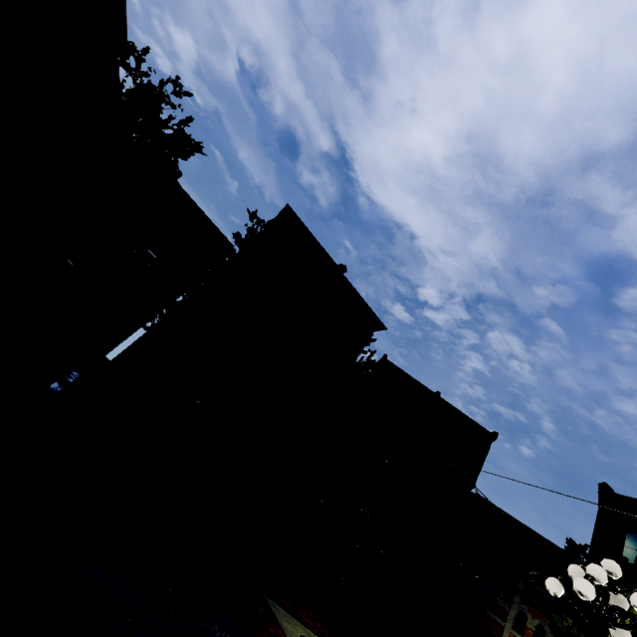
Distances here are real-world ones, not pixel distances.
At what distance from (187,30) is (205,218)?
299 ft

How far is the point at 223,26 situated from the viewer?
79.8 meters

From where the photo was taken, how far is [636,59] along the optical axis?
79.6 metres

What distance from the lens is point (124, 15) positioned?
19.2 metres

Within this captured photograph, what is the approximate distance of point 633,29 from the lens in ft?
256

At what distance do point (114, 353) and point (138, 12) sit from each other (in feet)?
263

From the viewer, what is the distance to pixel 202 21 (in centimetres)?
7831

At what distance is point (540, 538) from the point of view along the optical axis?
20.5 m

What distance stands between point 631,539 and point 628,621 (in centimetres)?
720

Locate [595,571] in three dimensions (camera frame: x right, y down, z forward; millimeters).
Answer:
(4056, 3706, 4660)

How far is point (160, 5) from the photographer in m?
74.9

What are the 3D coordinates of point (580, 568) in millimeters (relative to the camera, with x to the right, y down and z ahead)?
(4201, 4010, 5102)

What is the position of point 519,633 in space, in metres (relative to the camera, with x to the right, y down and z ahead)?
(11.42, 17.94, 18.14)

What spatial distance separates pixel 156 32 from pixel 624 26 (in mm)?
114075

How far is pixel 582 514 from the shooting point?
79.4 metres

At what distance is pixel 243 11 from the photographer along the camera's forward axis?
79.8 metres
